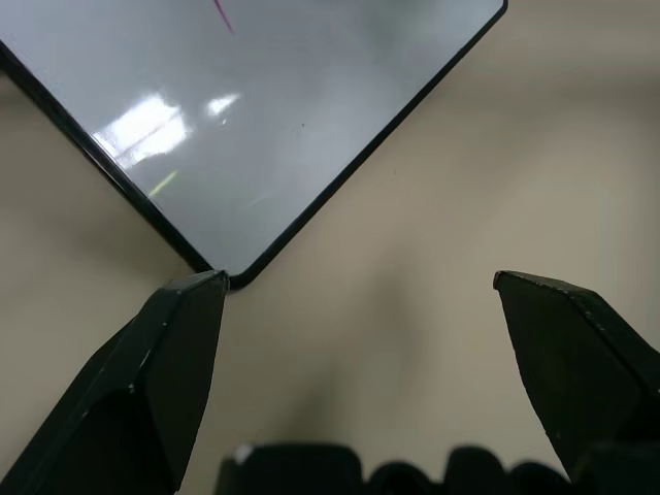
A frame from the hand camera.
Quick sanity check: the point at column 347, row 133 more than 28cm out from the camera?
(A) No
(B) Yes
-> (A)
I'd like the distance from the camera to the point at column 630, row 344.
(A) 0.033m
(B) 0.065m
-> (B)
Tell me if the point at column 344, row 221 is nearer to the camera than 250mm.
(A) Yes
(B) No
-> (A)
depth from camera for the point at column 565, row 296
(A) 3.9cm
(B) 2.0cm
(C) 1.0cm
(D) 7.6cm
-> (D)
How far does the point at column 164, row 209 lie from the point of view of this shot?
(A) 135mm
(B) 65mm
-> (A)
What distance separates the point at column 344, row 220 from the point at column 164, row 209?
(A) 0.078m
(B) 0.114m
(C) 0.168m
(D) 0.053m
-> (A)
